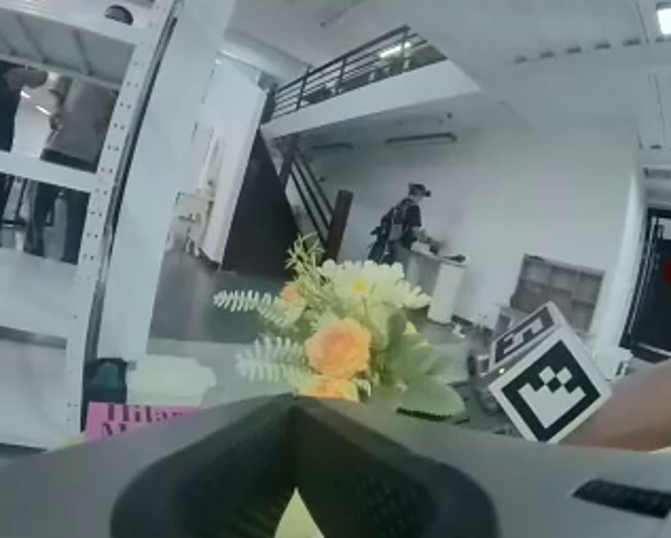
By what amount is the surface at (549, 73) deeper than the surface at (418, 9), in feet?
1.6 feet

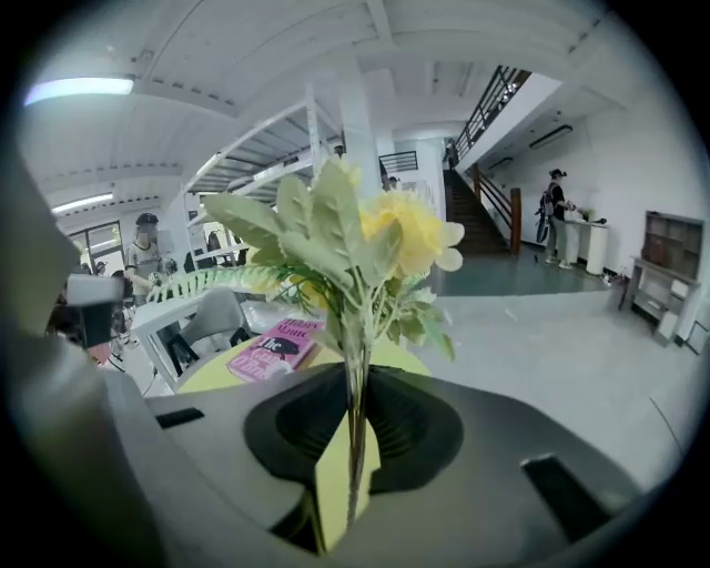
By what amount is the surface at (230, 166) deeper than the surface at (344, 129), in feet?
0.6 feet

